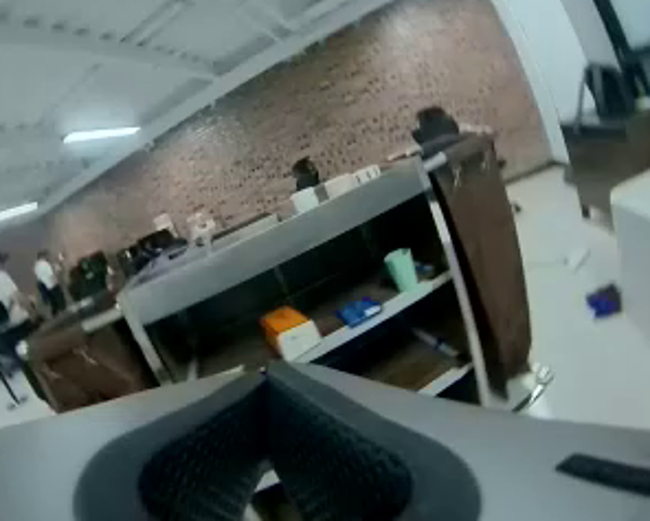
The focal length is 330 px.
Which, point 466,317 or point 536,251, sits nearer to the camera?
point 466,317

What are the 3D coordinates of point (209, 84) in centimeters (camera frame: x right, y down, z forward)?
(-149.0, -234.5, 383.2)

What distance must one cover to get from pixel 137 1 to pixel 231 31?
1.446m

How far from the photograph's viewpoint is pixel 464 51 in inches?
134.79

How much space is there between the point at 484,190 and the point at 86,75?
3.515 meters

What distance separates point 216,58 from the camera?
11.836 ft

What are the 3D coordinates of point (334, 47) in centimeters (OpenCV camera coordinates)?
(20.5, -260.8, 361.1)

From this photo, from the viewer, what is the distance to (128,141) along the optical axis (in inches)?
161.52

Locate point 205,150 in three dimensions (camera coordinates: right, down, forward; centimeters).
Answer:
(-164.3, -152.0, 421.3)

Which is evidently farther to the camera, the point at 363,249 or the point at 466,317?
the point at 363,249

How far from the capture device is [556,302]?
172.8 cm

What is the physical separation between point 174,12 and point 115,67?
2.970 ft

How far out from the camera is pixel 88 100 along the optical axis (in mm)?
2855

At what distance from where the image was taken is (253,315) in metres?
1.132

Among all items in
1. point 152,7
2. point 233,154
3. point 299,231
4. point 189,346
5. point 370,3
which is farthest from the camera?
point 233,154

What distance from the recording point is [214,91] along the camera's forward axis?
152.33 inches

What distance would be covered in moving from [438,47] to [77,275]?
16.623ft

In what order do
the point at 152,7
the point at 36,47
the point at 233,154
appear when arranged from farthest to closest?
the point at 233,154 → the point at 152,7 → the point at 36,47

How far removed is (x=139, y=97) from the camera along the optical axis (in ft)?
11.390

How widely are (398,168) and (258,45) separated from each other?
3906 mm

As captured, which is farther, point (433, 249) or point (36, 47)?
point (36, 47)

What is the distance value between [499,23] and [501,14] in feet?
0.443

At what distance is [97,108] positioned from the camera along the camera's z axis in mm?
3171
